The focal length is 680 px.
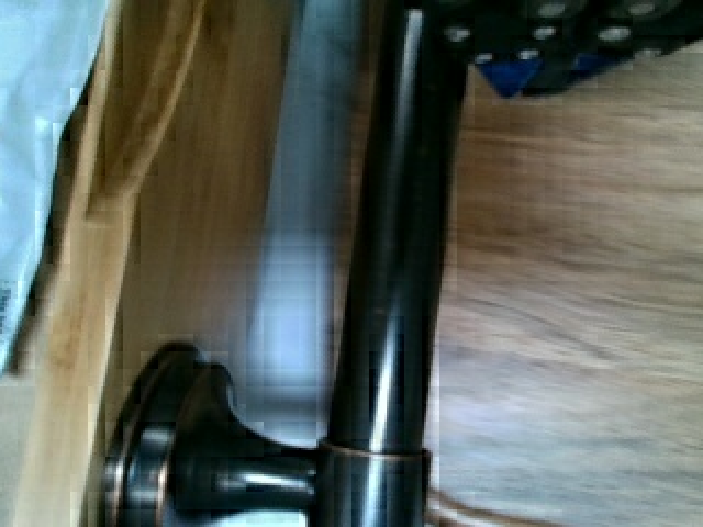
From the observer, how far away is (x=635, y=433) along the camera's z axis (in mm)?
208

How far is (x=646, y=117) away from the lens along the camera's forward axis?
22.0 cm

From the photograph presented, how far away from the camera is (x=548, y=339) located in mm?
215

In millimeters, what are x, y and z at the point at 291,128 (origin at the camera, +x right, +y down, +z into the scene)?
(-21, -47, 235)

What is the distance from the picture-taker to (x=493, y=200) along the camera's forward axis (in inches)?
8.77

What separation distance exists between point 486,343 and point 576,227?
48 mm

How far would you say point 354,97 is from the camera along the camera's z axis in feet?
0.760

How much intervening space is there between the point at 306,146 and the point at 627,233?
0.111 metres

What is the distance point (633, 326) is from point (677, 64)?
0.292 ft

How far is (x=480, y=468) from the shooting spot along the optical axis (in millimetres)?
212

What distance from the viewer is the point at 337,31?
23.5cm

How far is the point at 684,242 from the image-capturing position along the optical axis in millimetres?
214

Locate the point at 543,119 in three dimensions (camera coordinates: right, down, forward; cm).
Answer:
(6.5, -4.8, 22.4)

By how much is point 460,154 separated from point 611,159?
0.164 feet

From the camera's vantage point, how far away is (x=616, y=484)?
207 millimetres

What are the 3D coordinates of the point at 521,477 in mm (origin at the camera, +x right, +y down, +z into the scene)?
(53, 67, 210)

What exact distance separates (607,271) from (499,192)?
1.70 inches

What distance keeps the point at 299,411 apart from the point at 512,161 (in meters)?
0.108
